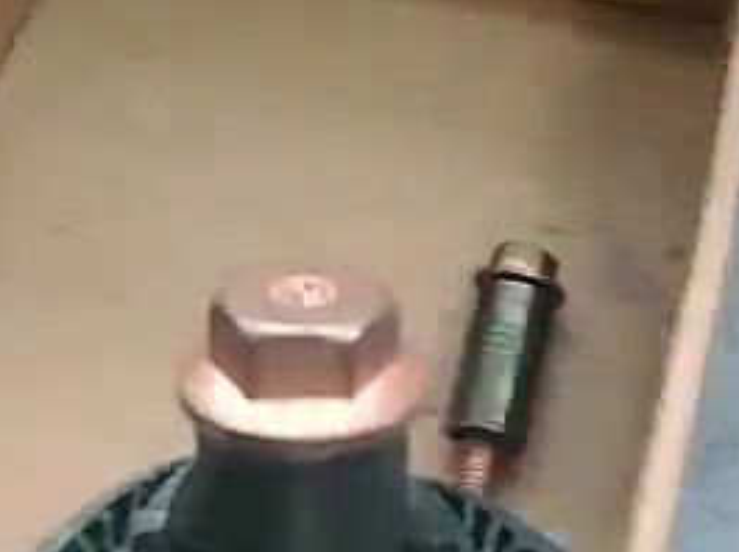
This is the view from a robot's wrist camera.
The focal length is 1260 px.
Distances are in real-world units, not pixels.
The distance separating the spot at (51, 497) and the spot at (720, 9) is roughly 0.21 meters.
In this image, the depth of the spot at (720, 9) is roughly 0.33 meters.
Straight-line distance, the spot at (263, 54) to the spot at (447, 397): 0.12 meters.
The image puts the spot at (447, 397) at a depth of 0.30 meters.
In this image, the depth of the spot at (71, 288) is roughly 0.33 meters.
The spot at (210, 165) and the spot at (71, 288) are 0.05 meters apart.
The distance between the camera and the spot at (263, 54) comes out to 0.35 meters.
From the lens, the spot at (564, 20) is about 0.34 meters away.
